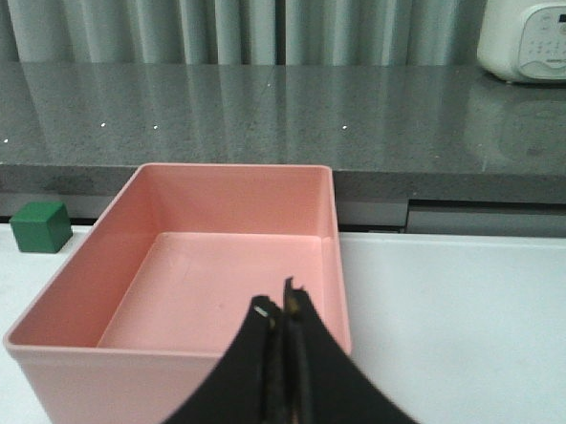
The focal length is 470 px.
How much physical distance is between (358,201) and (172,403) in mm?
374

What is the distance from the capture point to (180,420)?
0.219 ft

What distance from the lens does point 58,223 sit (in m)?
0.602

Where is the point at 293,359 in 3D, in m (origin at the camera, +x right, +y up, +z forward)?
(0.002, -0.028, 0.090)

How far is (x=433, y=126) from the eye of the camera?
0.746 meters

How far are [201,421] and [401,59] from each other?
1226mm

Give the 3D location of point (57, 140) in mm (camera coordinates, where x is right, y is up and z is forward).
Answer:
(-331, 105, 687)

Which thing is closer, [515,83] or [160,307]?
[160,307]

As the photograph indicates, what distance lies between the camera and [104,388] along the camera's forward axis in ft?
1.111

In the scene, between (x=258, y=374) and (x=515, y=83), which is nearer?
(x=258, y=374)

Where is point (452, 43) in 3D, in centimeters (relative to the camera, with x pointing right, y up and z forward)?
(40.9, 40.7, 114.5)

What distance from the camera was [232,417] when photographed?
6.7 cm

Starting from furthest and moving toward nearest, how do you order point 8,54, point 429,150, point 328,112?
point 8,54
point 328,112
point 429,150

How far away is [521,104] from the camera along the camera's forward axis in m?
0.845

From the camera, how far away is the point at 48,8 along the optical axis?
1.166m

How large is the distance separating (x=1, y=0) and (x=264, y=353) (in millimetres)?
1427

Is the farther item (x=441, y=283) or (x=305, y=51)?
(x=305, y=51)

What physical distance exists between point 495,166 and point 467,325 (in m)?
0.228

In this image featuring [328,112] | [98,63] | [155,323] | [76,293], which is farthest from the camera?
[98,63]

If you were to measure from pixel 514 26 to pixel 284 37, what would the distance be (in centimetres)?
51.6

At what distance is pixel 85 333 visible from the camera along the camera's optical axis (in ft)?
1.420

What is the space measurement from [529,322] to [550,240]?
0.182 metres

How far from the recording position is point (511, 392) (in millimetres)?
420
